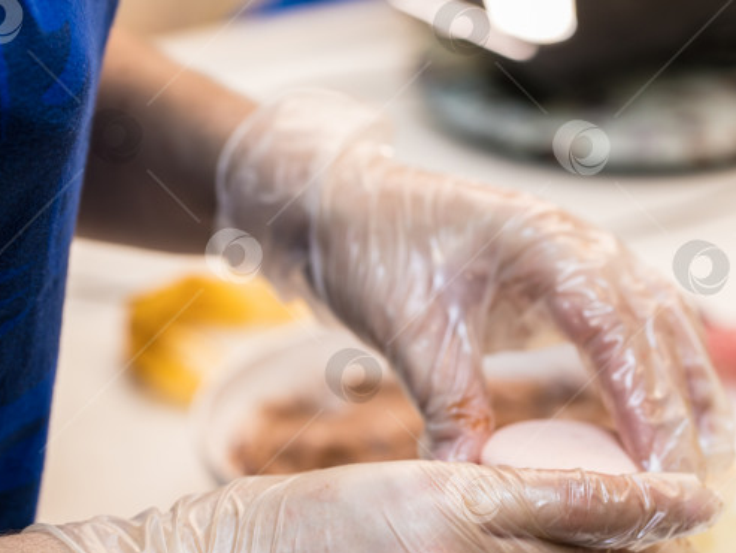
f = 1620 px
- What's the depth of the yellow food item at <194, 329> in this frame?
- 773 mm
